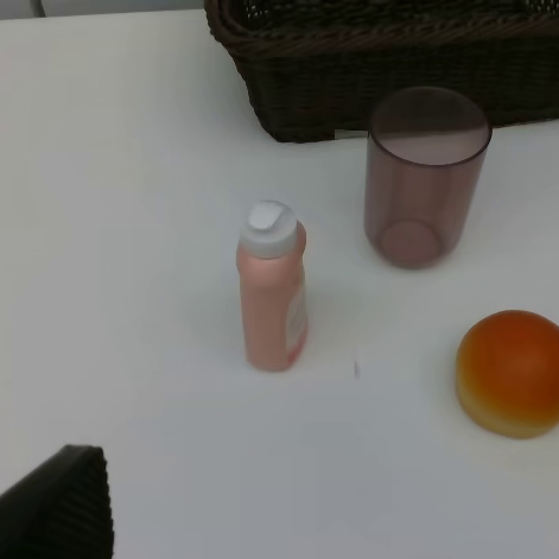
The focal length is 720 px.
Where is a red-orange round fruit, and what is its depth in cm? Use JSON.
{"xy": [519, 372], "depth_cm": 36.9}
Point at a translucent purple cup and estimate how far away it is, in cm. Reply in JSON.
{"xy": [427, 178], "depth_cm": 38.5}
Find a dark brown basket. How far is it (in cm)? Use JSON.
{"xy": [410, 71], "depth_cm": 48.3}
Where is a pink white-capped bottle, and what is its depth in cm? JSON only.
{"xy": [273, 291], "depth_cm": 35.2}
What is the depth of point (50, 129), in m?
0.531
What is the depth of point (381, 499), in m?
0.375
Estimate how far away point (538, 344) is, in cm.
37.3
